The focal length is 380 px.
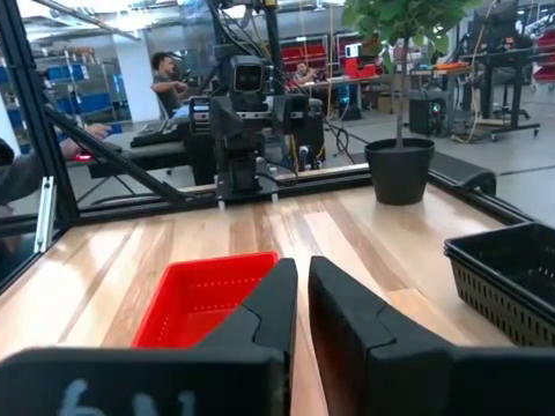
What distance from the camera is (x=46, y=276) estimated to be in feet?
1.769

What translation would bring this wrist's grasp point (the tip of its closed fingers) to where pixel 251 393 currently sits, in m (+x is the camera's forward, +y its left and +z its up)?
(-0.073, 0.009, 0.001)

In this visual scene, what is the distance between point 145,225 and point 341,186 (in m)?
0.392

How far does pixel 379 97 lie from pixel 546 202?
2.337m

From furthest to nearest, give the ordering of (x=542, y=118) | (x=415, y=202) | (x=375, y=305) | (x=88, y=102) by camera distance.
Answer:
(x=542, y=118)
(x=88, y=102)
(x=415, y=202)
(x=375, y=305)

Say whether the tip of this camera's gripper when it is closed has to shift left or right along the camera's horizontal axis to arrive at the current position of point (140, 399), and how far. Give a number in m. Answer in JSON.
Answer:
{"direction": "left", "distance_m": 0.020}

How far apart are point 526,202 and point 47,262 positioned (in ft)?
9.933

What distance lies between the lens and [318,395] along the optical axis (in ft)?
0.974

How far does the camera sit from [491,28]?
4.035 m

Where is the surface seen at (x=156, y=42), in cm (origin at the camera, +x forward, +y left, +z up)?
(384.1, 124.6, 170.6)

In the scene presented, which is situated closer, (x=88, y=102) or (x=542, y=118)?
(x=88, y=102)

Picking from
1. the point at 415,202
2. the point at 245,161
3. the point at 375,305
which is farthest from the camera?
the point at 245,161

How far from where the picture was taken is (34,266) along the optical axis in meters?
0.578

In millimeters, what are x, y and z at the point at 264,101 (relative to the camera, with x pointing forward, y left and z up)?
(596, 22, 168)

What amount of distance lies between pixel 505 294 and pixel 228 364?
0.354 metres

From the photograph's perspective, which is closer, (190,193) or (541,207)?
(190,193)

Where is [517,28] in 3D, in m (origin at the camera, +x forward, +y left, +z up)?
(4.255, -2.639, 1.983)

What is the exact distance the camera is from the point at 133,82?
12.618 ft

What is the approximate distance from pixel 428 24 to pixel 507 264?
37.6 centimetres

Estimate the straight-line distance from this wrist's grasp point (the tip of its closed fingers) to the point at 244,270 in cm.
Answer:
28.1

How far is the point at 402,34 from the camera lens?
1.913 ft

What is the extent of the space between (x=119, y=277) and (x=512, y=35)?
16.025ft

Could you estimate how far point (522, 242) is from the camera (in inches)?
16.07

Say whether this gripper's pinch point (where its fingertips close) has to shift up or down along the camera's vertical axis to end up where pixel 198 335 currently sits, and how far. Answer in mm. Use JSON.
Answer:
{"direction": "down", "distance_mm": 106}

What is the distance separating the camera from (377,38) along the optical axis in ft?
2.047

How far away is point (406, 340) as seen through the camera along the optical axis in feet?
0.205

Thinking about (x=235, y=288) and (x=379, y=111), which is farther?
(x=379, y=111)
